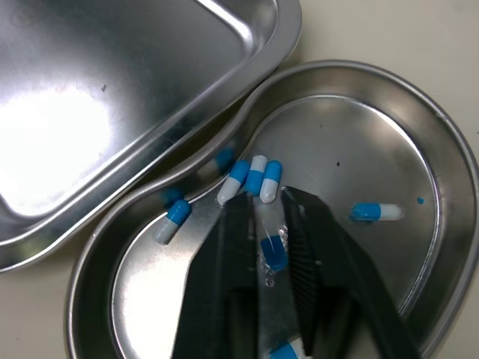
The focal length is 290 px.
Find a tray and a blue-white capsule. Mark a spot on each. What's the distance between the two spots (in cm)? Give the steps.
Tray: pixel (355, 134), depth ≈ 14.0 cm
Blue-white capsule: pixel (273, 171), depth ≈ 13.4 cm
Offset in the image plane ≈ 4.4 cm
Depth offset = 14.0 − 13.4 = 0.6 cm
Distance = √(offset in the image plane² + depth offset²) = √(4.4² + 0.6²) = 4.4 cm
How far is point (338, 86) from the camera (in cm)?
14.1
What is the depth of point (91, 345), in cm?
10.4
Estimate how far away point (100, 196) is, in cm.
11.5
